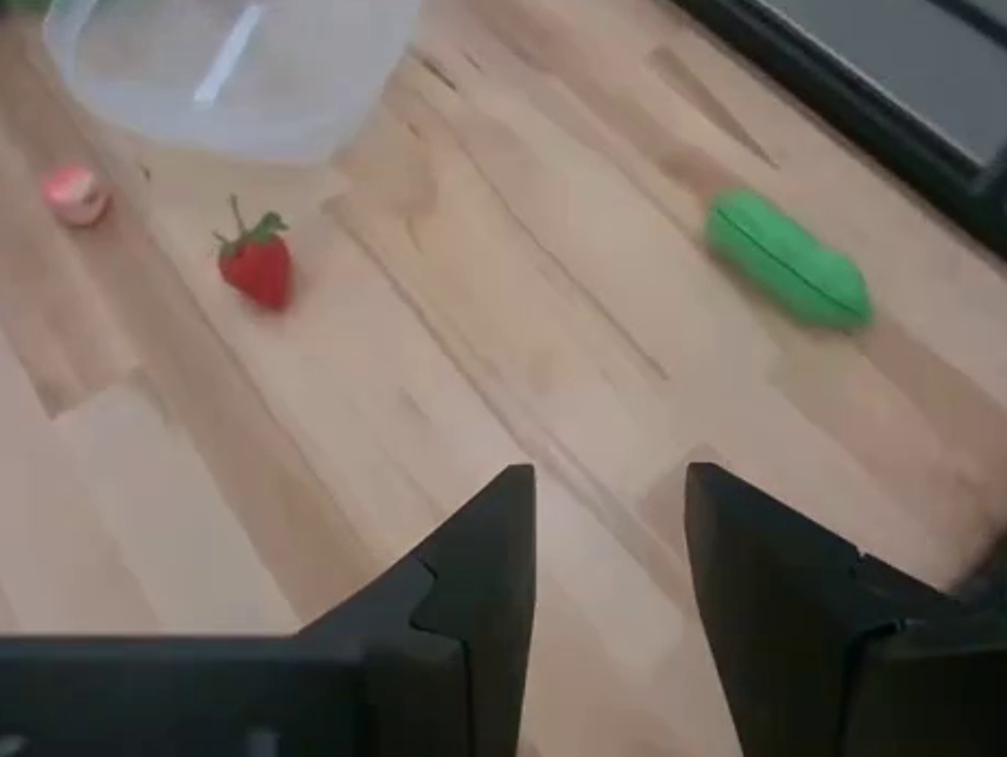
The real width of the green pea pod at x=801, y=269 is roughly 33 millimetres.
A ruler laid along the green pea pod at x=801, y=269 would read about 91 millimetres.
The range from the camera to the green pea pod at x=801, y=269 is 325 millimetres.
